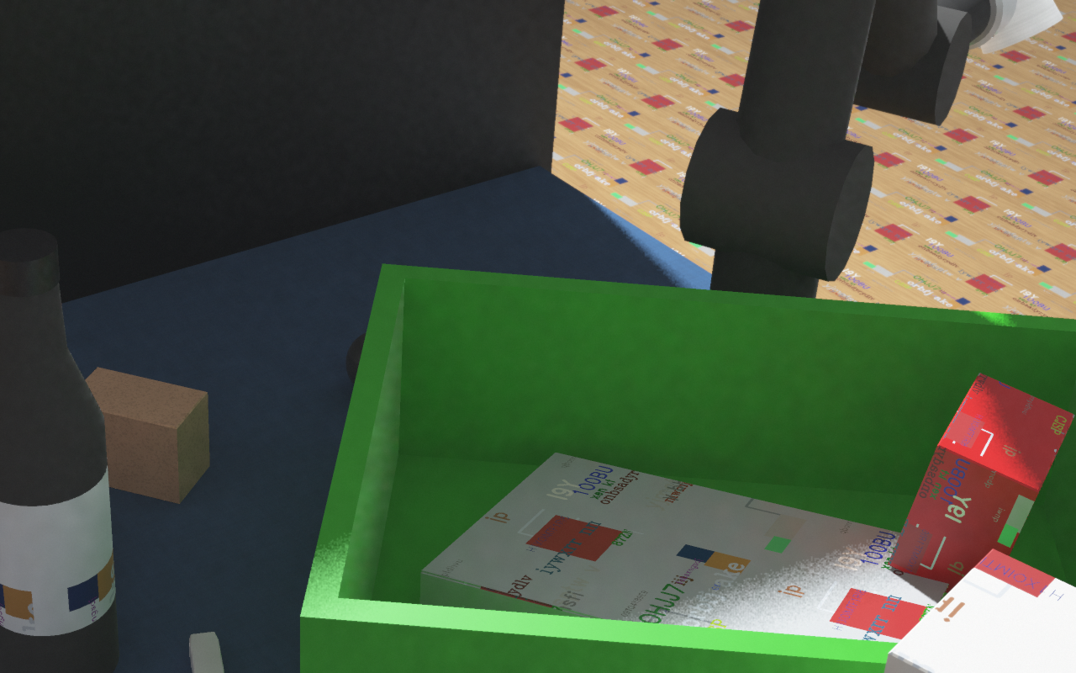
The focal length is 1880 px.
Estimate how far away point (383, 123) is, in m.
1.304
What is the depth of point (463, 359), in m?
1.046
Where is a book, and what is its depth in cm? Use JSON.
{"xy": [676, 559], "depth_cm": 94.0}
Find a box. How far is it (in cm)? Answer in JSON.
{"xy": [980, 481], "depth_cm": 89.5}
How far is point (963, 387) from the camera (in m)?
1.042
